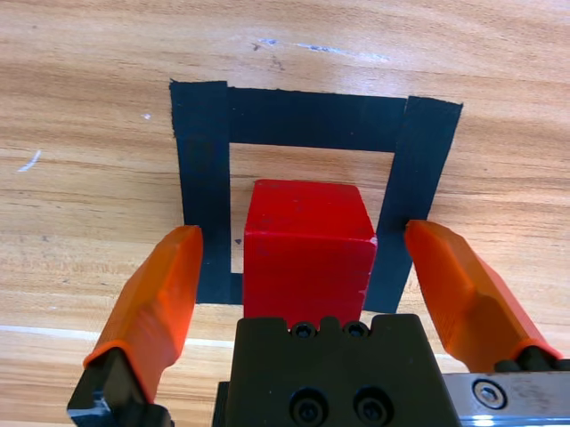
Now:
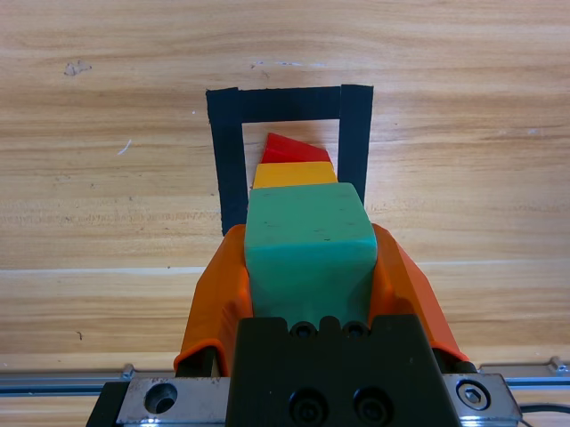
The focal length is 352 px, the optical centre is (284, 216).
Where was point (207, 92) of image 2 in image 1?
[173, 84]
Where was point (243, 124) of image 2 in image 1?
[232, 145]
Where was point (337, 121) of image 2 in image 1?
[390, 156]
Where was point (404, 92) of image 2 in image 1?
[513, 119]
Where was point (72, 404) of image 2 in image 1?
out of view
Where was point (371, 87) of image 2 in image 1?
[459, 106]
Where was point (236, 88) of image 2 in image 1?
[224, 83]
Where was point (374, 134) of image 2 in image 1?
[446, 182]
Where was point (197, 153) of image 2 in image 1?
[152, 182]
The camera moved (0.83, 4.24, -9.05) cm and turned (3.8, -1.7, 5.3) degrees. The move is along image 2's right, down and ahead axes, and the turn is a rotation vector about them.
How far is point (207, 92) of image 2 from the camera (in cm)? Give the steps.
In image 1: (173, 84)
Lens distortion: small
With the camera's turn undone = (173, 84) rotated by (-3.8, 1.7, -5.3) degrees = (176, 121)
Shift in x = 176 - 207 = -31 px
Pixels from centre = 176 - 284 = -108 px
Depth = (focal length * move right - pixels from centre * move ahead) / shift = (352 * 0.83 - (-108) * (-9.05)) / (-31) = (292.16 - 977.4) / (-31) = -685.24 / (-31) = 22.1 cm
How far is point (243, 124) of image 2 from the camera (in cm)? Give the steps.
In image 1: (232, 145)
Lens distortion: small
With the camera's turn undone = (232, 145) rotated by (-3.8, 1.7, -5.3) degrees = (238, 174)
Shift in y = 174 - 124 = 50 px
Pixels from centre = 174 - 216 = -42 px
Depth = (focal length * move down - pixels from centre * move ahead) / shift = (352 * 4.24 - (-42) * (-9.05)) / 50 = (1492.48 - 380.1) / 50 = 1112.38 / 50 = 22.2 cm
